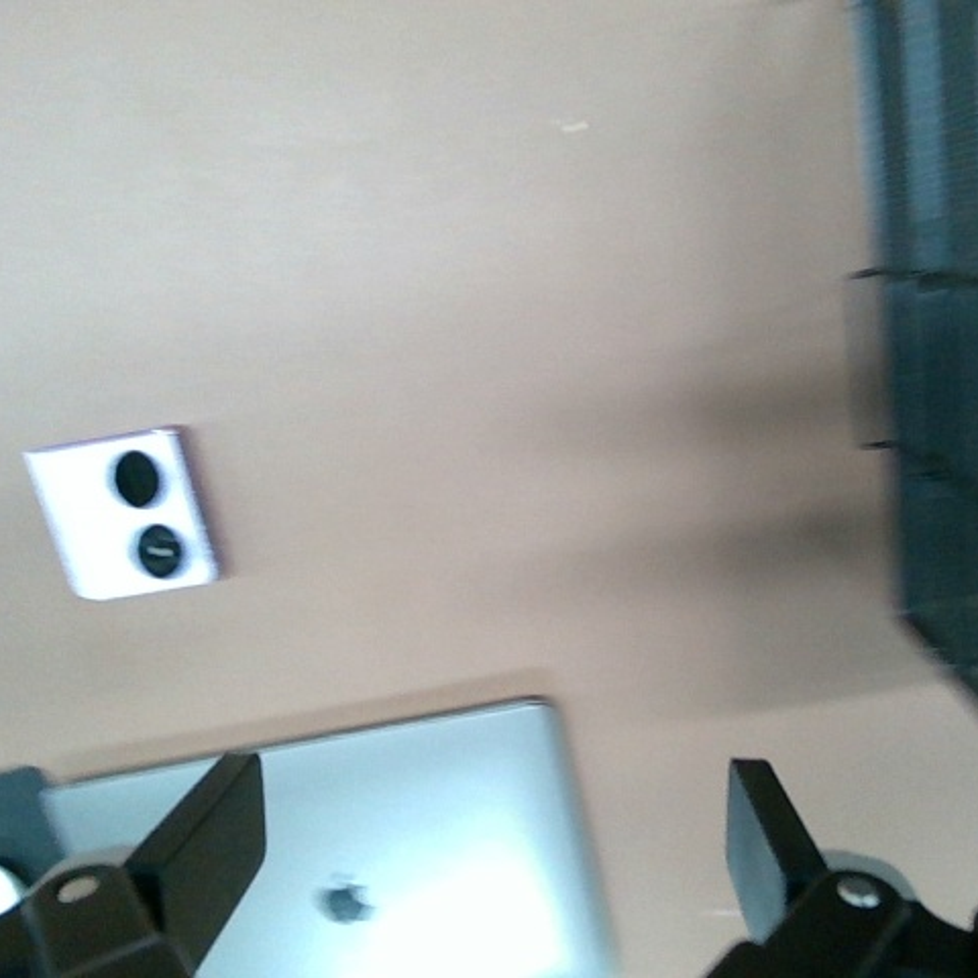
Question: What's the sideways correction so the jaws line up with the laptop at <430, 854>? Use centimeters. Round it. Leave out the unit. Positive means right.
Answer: -6

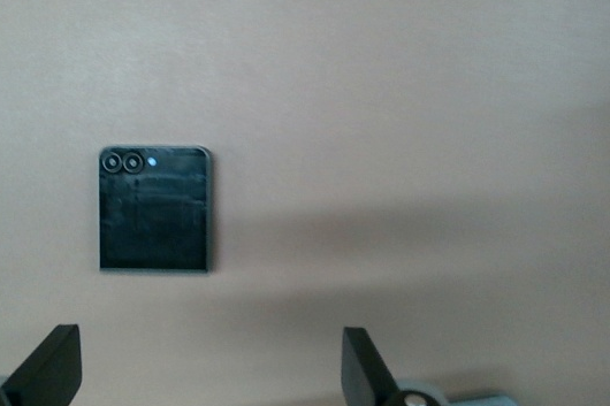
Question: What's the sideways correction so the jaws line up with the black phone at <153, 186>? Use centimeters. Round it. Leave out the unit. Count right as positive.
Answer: -5

